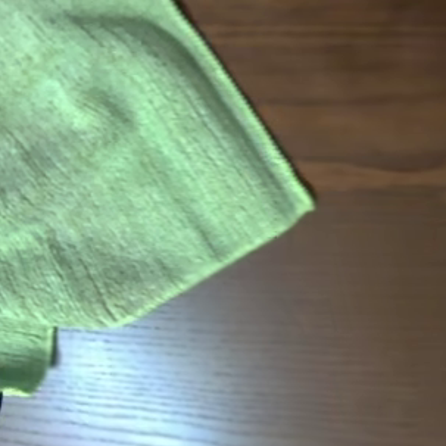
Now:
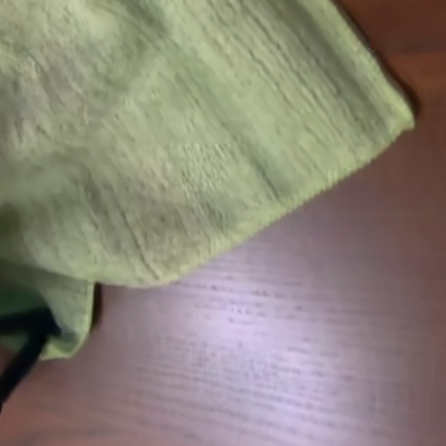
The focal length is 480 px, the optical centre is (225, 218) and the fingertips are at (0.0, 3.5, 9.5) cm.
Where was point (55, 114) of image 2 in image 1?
[40, 186]
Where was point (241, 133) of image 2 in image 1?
[189, 207]
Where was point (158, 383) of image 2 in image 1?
[99, 415]
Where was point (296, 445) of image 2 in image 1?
out of view
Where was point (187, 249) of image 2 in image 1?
[143, 296]
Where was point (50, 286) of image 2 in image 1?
[11, 333]
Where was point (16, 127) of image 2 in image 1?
out of view
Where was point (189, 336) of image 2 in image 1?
[131, 370]
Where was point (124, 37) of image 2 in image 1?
[104, 131]
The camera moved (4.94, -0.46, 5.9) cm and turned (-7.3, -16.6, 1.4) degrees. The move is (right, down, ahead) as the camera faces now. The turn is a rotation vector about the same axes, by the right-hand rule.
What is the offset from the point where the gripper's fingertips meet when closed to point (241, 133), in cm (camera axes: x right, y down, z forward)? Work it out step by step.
Same point in image 1: (189, 207)
Lens distortion: small
With the camera's turn undone = (189, 207) rotated by (7.3, 16.6, -1.4) degrees = (329, 143)
Shift in x = 329 − 241 = 88 px
Pixels from centre = 329 − 225 = 104 px
Depth = (focal length × move right − pixels from centre × move ahead) ÷ shift = (480 × 4.94 − 104 × 5.9) ÷ 88 = (2371.2 − 613.6) ÷ 88 = 1757.6 ÷ 88 = 20.0 cm
Right of the camera = (x − centre x) × depth ÷ focal length = (241 − 225) × 20.0 ÷ 480 = 0.7 cm
Down from the camera = (y − centre y) × depth ÷ focal length = (133 − 218) × 20.0 ÷ 480 = -3.5 cm
Offset = (right, down, depth) − fingertips = (0.7, -3.5, 20.0) − (0.0, 3.5, 9.5) = (0.7, -7.0, 10.5) cm
If I closed now, would that point be between the fingertips? no
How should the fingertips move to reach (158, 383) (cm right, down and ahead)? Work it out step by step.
Same point in image 1: (99, 415)
Lens distortion: small
With the camera's turn undone = (99, 415) rotated by (7.3, 16.6, -1.4) degrees = (247, 343)
Shift in x = 247 − 158 = 89 px
Pixels from centre = 247 − 225 = 22 px
Depth = (focal length × move right − pixels from centre × move ahead) ÷ shift = (480 × 4.94 − 22 × 5.9) ÷ 89 = (2371.2 − 129.8) ÷ 89 = 2241.4 ÷ 89 = 25.2 cm
Right of the camera = (x − centre x) × depth ÷ focal length = (158 − 225) × 25.2 ÷ 480 = -3.5 cm
Down from the camera = (y − centre y) × depth ÷ focal length = (383 − 218) × 25.2 ÷ 480 = 8.7 cm
Offset = (right, down, depth) − fingertips = (-3.5, 8.7, 25.2) − (0.0, 3.5, 9.5) = (-3.5, 5.2, 15.7) cm
If I closed now, would that point be between the fingertips? no
